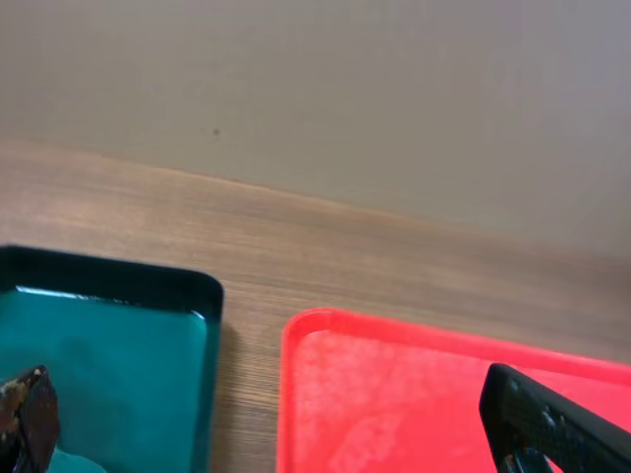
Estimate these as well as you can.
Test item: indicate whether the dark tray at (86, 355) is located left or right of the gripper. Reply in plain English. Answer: In this image, the dark tray at (86, 355) sits on the gripper's left.
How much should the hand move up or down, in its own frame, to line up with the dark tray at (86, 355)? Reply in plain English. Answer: For the arm to point straight at the dark tray at (86, 355), its up/down shift in gripper coordinates is 13.4 centimeters down.
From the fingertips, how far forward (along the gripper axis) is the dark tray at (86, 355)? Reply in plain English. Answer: Counting only the direction the gripper points, the dark tray at (86, 355) is ahead of the jaw tips by 16.1 centimeters.
